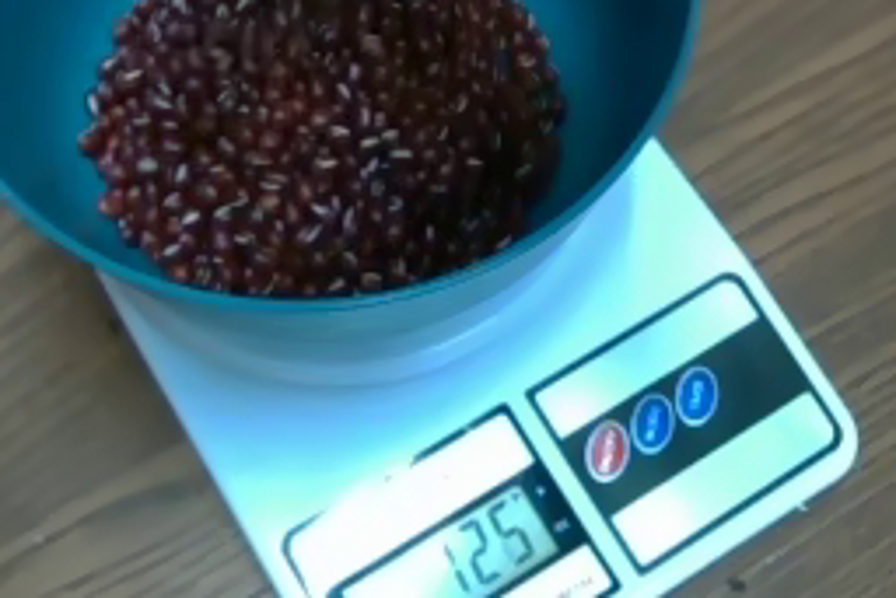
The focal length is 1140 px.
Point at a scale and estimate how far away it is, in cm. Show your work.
Location: (491, 477)
Opposite edges: (243, 527), (735, 246)
Size in the image = √((735 - 243)² + (527 - 246)²) = 567 px
Actual size ≈ 15.2 cm
Depth = focal length · actual size / size in the image = 1140 · 15.2 / 567 = 30.6 cm
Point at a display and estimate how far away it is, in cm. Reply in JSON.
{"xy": [491, 547], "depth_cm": 29.0}
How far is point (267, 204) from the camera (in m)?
0.273
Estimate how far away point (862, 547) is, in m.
0.309
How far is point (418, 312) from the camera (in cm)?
23.9
